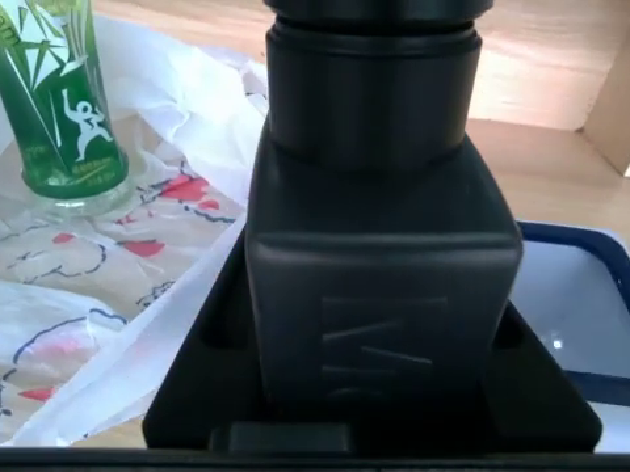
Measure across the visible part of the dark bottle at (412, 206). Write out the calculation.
Physical size ≈ 3.7 cm
Endpoints: (250, 206), (507, 206)
Apparent size = 507 - 250 = 257 px
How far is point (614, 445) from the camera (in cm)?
13.7
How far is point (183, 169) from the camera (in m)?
0.36
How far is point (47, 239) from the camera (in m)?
0.29
